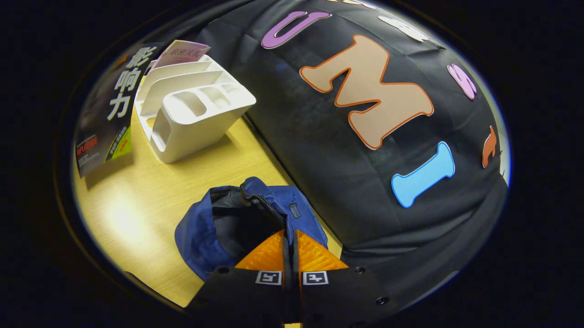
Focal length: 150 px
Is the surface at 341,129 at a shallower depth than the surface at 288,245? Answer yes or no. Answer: No
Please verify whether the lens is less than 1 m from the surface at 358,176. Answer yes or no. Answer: Yes
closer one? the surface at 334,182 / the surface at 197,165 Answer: The surface at 197,165
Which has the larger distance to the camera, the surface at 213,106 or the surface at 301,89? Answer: The surface at 301,89
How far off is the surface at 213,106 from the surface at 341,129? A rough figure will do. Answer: 0.37 m
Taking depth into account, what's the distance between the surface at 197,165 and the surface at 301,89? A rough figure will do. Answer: 0.40 m
